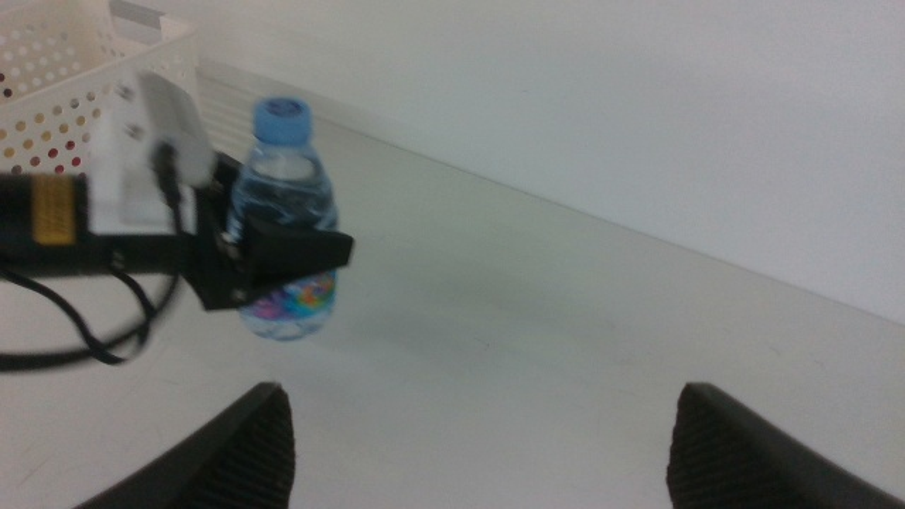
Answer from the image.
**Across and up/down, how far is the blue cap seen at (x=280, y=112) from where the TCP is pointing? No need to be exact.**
left: 0.10m and up: 0.02m

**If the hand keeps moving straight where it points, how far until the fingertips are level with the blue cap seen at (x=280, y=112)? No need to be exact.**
about 0.25m

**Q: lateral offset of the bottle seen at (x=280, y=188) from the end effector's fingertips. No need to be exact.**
left: 0.10m

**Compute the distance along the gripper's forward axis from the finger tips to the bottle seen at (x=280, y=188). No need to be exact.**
about 0.24m

